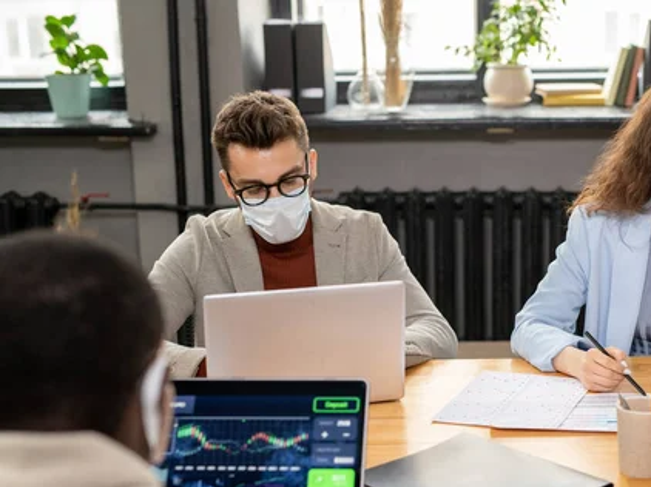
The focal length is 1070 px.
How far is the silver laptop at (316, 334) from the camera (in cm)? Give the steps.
Edges: (204, 342), (405, 342)
Actual size ≈ 31.0 cm
Apparent size = 405 - 204 = 201 px
Depth = focal length · actual size / apparent size = 1070 · 31.0 / 201 = 165.0 cm
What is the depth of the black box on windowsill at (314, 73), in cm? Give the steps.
Edges: (313, 21), (316, 114)
Actual size ≈ 29.0 cm
Apparent size = √((316 - 313)² + (114 - 21)²) = 93 px
Depth = focal length · actual size / apparent size = 1070 · 29.0 / 93 = 333.7 cm
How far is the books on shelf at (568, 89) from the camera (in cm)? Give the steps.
Edges: (534, 90), (602, 88)
Actual size ≈ 21.8 cm
Apparent size = √((602 - 534)² + (90 - 88)²) = 68 px
Depth = focal length · actual size / apparent size = 1070 · 21.8 / 68 = 343.0 cm
